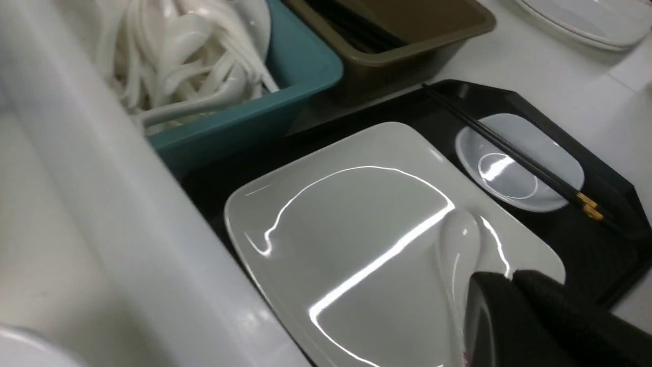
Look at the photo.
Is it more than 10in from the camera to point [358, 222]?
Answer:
yes
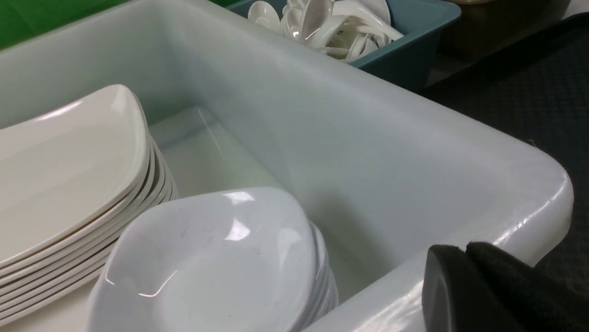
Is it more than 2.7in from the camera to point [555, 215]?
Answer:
yes
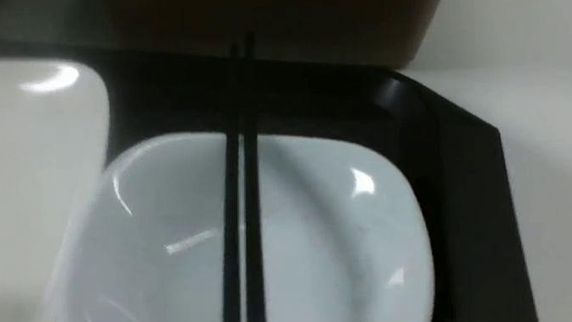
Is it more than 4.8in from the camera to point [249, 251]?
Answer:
yes
